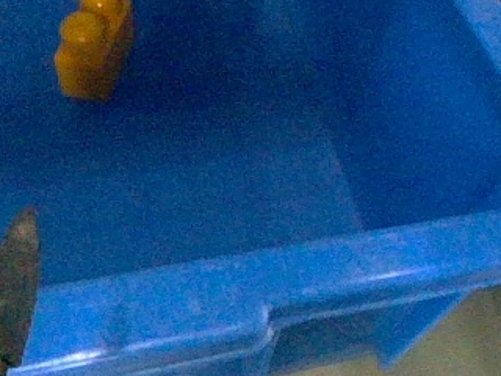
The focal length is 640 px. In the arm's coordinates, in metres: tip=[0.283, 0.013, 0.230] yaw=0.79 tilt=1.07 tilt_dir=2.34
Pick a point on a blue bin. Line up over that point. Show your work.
Blue bin: pixel (335, 148)
Going straight down, the gripper lands at: (263, 361)
Error right in the image ≈ 0.063 m
Error up in the image ≈ 0.160 m
Image right, in the arm's axes = (cos(yaw), sin(yaw)) = (cos(0.79), sin(0.79)) = (0.704, 0.710)
Image up, in the arm's axes = (-sin(yaw), cos(yaw)) = (-0.710, 0.704)
Move = error right × image right + error up × image up = 0.063 × (0.704, 0.710) + 0.160 × (-0.710, 0.704) = (-0.069, 0.157) m
Goal = tip + move = (0.283, 0.013) + (-0.069, 0.157) = (0.214, 0.170) m
Length of the move = √((-0.069)² + 0.157²) = 0.171 m
Lined up to begin with (within 0.02 m)? 0.171 ≥ 0.02, so no
